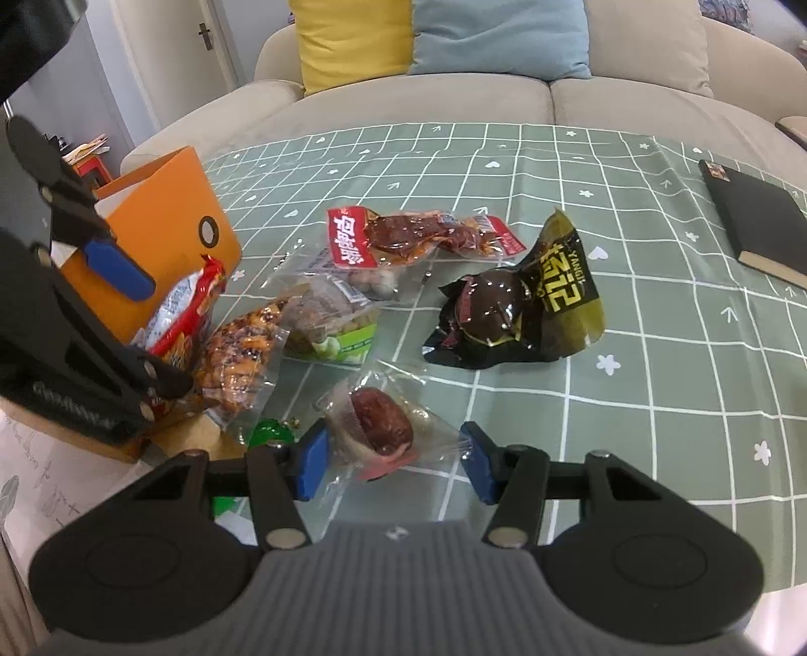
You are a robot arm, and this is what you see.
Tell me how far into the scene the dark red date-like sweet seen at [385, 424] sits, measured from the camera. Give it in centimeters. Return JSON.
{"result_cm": 13.0}
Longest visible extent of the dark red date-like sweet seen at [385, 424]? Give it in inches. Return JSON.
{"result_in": 1.0}
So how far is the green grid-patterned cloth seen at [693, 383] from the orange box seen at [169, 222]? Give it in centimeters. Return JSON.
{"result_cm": 34.3}
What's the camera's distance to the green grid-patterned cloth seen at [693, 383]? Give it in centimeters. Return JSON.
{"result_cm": 15.6}
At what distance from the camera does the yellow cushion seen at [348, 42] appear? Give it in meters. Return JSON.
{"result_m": 0.789}
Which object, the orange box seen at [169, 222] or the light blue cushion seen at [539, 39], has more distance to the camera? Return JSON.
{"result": "light blue cushion"}
